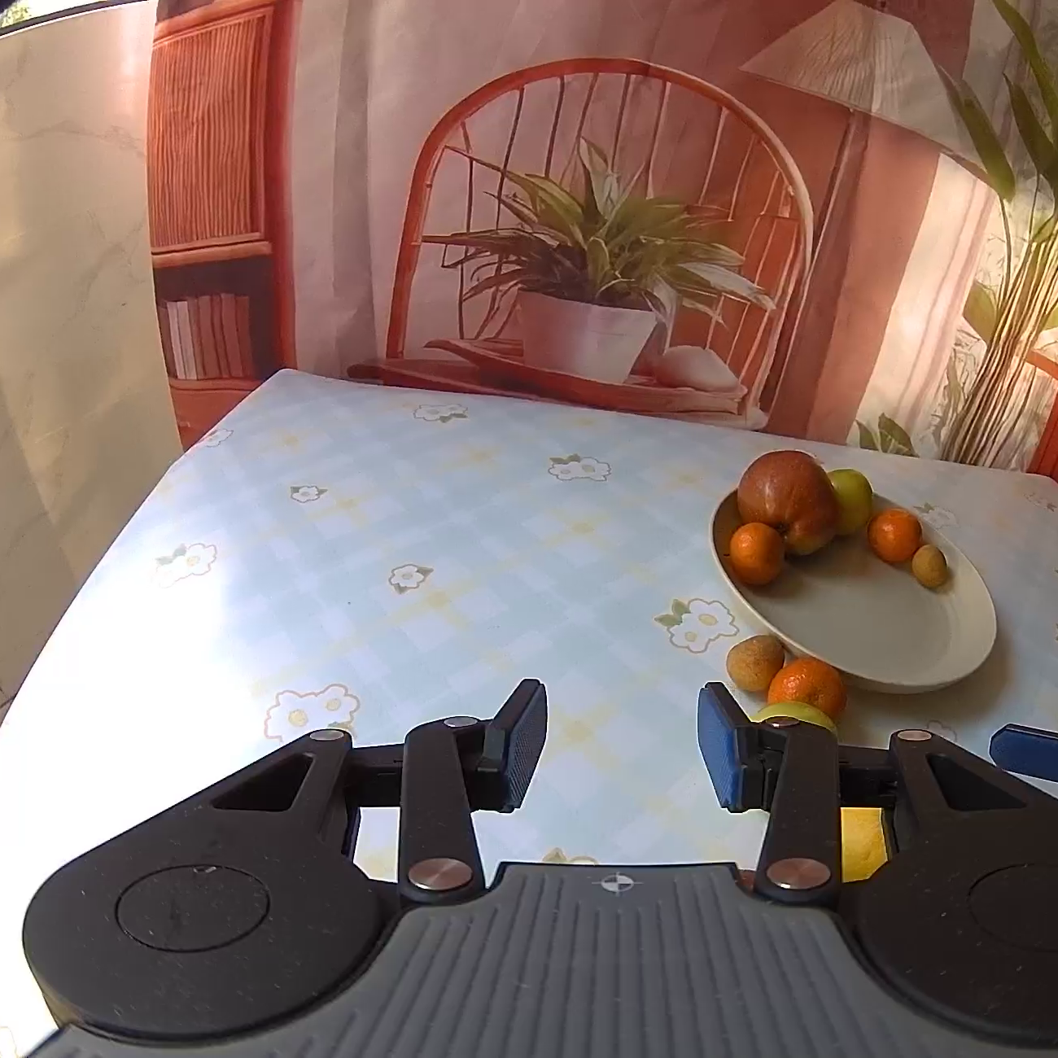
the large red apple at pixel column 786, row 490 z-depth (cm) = 35.5
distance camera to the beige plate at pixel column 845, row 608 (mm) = 355
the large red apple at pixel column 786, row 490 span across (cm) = 6.6
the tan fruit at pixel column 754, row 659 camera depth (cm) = 28.5
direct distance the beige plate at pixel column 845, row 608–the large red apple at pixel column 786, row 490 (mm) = 81
